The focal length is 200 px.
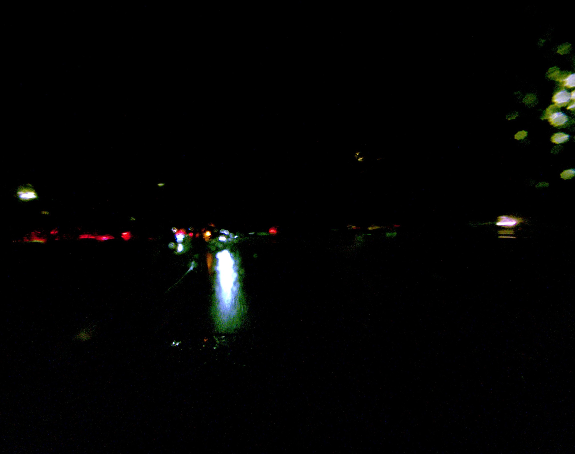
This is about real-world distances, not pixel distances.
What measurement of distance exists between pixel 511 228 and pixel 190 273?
1384 inches

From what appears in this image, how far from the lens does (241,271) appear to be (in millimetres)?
7621

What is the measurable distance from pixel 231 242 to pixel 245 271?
8.94 meters

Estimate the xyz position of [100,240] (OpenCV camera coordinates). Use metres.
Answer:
(-8.24, 0.49, 8.85)

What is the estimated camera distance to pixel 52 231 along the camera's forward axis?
665 centimetres

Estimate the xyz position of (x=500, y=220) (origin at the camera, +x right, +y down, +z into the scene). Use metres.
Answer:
(29.09, -1.18, 27.73)

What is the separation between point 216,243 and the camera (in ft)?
51.8

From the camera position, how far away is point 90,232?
7862 mm

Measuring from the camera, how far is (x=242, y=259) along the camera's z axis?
417 inches

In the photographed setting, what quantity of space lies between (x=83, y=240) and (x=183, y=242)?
1937 cm

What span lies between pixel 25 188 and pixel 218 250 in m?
9.78

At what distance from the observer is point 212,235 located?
1625cm

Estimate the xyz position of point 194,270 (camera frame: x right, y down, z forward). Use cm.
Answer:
(-391, 171, 834)

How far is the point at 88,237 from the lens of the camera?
8081 millimetres

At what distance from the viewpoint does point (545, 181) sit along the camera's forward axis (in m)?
35.0

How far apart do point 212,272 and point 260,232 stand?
25.7 meters

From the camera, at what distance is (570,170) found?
107 ft
